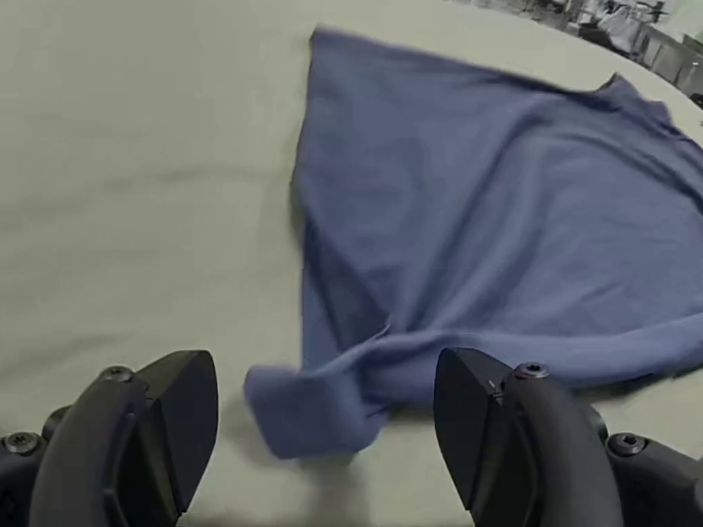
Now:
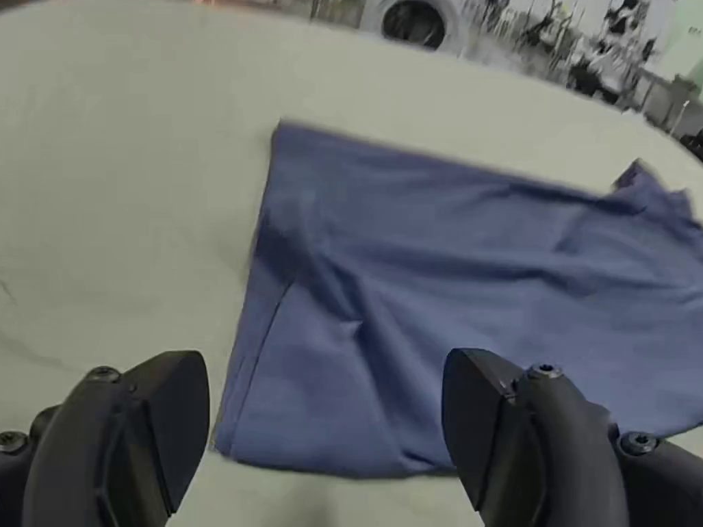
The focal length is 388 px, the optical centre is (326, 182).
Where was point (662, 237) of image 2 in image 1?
[640, 133]
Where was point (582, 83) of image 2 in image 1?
[591, 35]
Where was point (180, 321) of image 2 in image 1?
[264, 123]
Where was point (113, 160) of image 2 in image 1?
[191, 50]
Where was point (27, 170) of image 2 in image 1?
[121, 57]
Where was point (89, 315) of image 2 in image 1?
[196, 121]
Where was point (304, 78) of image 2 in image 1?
[329, 8]
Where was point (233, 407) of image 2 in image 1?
[307, 160]
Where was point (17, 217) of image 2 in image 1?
[123, 80]
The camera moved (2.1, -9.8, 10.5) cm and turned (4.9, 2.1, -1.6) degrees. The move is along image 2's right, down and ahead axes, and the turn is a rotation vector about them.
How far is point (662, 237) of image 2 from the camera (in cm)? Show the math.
Same point in image 1: (640, 133)
Lens distortion: too large to triangulate
Depth ≈ 37.8 cm
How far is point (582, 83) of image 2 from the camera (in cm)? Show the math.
Same point in image 1: (591, 35)
Lens distortion: too large to triangulate
Depth ≈ 413.4 cm
